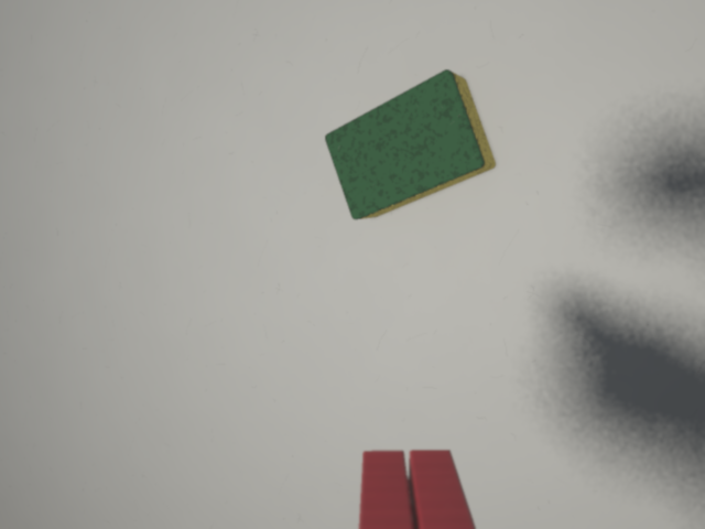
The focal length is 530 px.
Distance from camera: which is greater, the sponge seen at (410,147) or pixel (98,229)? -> Pixel (98,229)
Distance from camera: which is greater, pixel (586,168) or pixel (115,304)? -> Pixel (115,304)
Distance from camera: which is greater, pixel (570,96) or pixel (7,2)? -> Pixel (7,2)
